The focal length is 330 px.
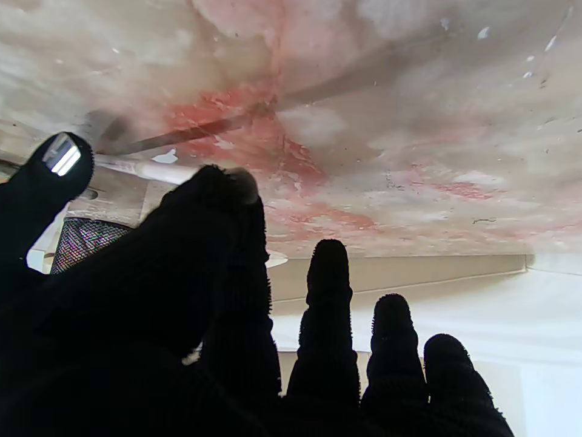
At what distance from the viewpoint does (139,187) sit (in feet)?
0.921

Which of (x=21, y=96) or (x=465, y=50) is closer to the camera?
(x=465, y=50)

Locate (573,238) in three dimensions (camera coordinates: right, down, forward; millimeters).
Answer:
(283, 20, 314)

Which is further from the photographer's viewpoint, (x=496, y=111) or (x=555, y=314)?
(x=555, y=314)

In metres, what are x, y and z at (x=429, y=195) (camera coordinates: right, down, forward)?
(0.104, -0.017, 0.243)

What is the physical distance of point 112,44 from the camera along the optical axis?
0.400ft

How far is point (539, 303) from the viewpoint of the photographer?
369mm

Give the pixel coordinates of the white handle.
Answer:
[145, 170]

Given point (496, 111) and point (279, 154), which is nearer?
point (496, 111)

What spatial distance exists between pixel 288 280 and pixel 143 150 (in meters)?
0.397

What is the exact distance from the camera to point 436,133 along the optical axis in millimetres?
159

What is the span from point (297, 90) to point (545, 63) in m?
0.088

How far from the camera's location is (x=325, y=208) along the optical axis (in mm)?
299

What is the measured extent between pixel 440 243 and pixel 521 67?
0.302m

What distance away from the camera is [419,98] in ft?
0.437

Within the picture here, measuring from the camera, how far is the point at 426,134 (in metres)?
0.160

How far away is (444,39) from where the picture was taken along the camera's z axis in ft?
0.341

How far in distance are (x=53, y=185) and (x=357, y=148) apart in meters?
0.153
